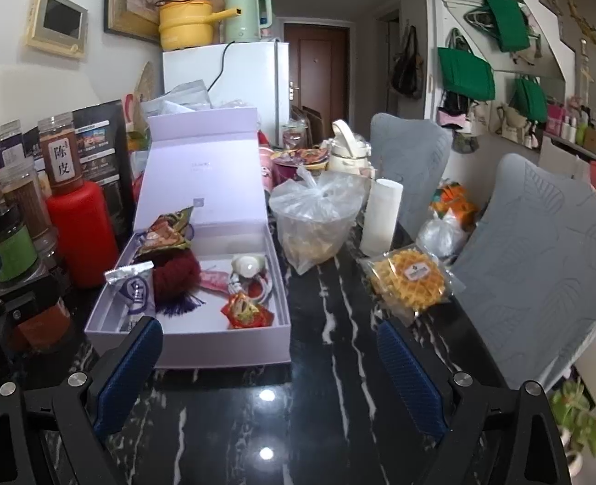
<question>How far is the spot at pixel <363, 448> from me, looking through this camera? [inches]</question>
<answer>approx. 8.0 inches</answer>
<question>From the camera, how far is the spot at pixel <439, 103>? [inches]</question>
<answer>approx. 64.6 inches</answer>
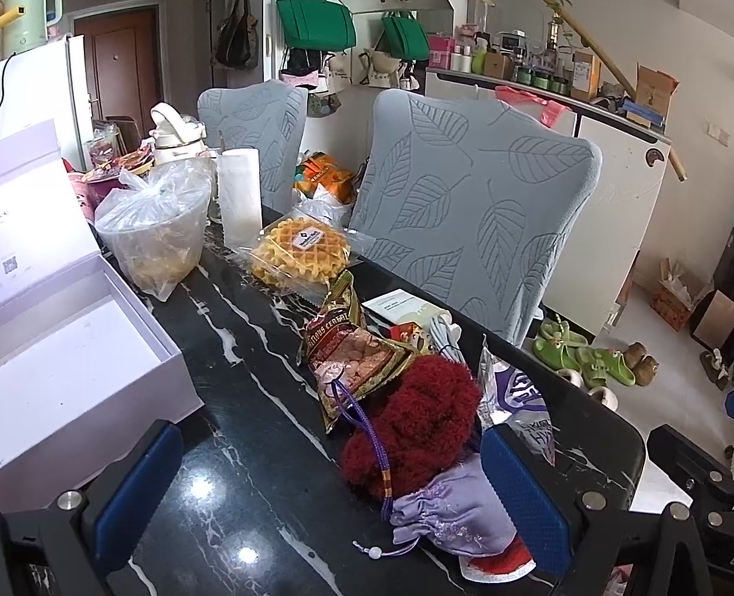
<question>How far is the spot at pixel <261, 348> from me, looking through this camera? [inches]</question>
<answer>approx. 12.2 inches</answer>
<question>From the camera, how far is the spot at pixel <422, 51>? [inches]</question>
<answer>approx. 81.1 inches</answer>
